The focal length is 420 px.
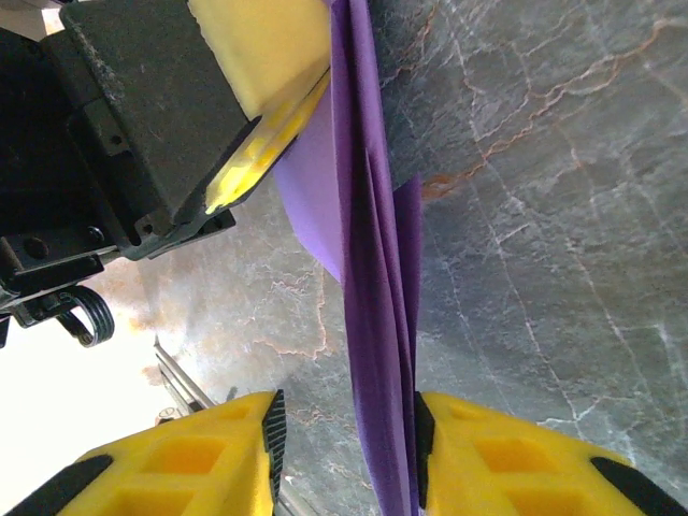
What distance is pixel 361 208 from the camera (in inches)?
4.10

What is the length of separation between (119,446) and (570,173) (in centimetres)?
9.4

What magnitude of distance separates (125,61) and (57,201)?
0.041 metres

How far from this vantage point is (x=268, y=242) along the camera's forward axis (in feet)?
0.672

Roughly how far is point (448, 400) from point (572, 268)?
37 millimetres

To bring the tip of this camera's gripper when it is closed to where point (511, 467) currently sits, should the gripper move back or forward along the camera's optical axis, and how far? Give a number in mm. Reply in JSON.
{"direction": "back", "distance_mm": 21}

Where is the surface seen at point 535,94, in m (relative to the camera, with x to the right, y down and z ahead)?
(0.037, -0.032, 0.083)

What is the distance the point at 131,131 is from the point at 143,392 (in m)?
0.665

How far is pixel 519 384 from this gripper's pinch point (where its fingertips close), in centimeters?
4.4

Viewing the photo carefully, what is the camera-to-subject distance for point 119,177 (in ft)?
0.402

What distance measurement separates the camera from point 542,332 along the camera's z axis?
96 mm

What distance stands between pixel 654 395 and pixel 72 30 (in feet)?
0.511

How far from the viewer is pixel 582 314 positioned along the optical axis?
8.7 cm

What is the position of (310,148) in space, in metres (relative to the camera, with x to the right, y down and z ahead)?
(-0.013, -0.037, 0.147)

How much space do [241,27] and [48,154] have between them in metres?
0.060

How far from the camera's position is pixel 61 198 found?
112 millimetres

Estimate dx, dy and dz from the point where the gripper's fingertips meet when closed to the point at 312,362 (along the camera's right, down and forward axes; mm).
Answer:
(-18, 17, 108)

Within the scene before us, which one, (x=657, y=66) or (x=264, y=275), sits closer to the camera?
(x=657, y=66)

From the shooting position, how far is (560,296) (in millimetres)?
90

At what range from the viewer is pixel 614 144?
0.074m

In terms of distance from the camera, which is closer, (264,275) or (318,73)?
(318,73)

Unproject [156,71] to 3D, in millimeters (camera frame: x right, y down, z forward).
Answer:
(-48, -46, 105)

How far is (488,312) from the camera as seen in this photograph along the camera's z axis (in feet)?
0.352

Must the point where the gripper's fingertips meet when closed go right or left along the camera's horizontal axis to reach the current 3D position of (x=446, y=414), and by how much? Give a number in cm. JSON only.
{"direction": "right", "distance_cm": 1.8}

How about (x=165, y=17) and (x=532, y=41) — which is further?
(x=165, y=17)

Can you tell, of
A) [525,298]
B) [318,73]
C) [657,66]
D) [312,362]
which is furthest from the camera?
[312,362]

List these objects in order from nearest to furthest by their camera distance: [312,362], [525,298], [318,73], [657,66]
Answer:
[657,66]
[525,298]
[318,73]
[312,362]
